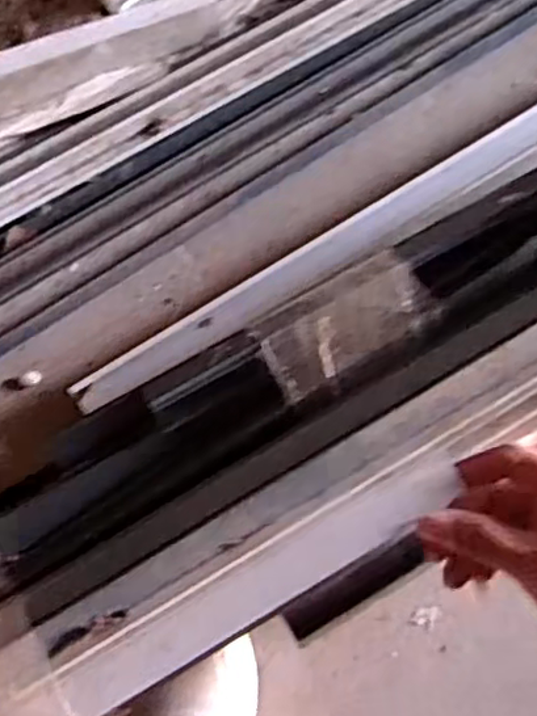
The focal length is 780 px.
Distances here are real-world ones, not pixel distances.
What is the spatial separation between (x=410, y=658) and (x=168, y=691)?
0.620ft

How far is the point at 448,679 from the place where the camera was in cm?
58.4

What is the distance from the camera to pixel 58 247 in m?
0.528

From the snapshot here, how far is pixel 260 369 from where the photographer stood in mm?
456

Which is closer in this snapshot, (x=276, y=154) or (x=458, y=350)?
(x=458, y=350)

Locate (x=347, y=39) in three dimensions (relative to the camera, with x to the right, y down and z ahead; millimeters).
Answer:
(54, -219, 560)

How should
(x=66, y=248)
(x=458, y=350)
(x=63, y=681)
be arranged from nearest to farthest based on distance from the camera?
(x=63, y=681)
(x=458, y=350)
(x=66, y=248)

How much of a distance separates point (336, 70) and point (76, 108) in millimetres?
180

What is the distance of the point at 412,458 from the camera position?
423mm

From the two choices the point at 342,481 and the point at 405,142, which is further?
the point at 405,142

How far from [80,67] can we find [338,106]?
176 millimetres

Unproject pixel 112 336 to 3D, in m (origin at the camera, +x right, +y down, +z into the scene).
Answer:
(-0.108, -0.014, 0.539)

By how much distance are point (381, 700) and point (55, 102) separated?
480 millimetres

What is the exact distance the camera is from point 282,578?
0.429 metres

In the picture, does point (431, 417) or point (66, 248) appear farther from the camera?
point (66, 248)

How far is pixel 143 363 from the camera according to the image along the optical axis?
524 millimetres

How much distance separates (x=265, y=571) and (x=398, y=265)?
0.195m

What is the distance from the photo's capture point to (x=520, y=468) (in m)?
0.417

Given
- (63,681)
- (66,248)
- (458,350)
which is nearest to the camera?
(63,681)

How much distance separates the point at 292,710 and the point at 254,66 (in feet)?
1.488

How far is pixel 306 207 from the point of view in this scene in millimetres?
560

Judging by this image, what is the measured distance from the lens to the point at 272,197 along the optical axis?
0.557 m

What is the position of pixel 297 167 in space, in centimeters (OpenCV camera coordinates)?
(2.0, -13.2, 55.8)
